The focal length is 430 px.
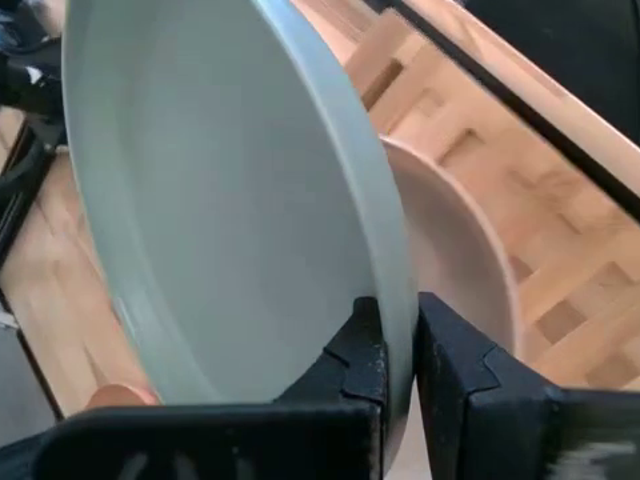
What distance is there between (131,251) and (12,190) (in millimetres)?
607

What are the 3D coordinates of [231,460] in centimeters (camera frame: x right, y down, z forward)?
(-0.7, 1.9, 3.7)

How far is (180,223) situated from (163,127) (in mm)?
41

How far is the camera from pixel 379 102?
0.690 ft

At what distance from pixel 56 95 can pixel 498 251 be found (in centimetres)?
66.8

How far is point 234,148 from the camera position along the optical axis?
150 mm

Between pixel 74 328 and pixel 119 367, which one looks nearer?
pixel 119 367

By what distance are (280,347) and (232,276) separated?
3.5 cm

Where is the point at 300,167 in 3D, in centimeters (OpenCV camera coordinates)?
(-0.5, -2.1, 12.5)

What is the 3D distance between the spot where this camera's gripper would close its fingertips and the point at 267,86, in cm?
7.2

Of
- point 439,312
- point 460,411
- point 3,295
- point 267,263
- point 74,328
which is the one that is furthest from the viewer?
point 3,295

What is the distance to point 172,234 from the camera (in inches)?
7.88

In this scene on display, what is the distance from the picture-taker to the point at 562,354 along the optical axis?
16.7 centimetres

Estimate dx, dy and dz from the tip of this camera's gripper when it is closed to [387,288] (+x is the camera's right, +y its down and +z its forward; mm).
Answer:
(-7, -9, -23)

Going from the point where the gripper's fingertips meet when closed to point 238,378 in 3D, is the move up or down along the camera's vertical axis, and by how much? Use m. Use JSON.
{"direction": "down", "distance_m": 0.040}

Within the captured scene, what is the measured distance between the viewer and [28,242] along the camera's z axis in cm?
73.7

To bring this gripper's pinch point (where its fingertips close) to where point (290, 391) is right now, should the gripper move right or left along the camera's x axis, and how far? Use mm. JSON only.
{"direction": "left", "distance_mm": 24}

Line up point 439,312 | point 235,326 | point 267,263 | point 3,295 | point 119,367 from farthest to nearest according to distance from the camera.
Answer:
point 3,295 → point 119,367 → point 235,326 → point 267,263 → point 439,312

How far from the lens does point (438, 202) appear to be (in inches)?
7.17

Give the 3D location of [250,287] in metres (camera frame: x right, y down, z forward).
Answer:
(-0.027, 0.019, 0.172)

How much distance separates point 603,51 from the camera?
0.552m

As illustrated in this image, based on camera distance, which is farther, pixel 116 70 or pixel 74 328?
pixel 74 328

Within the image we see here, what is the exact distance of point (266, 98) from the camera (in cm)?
12.6

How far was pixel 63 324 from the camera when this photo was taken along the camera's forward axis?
0.688 meters

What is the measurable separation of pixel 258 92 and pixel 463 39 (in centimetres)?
12.1

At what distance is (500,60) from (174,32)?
13.8cm
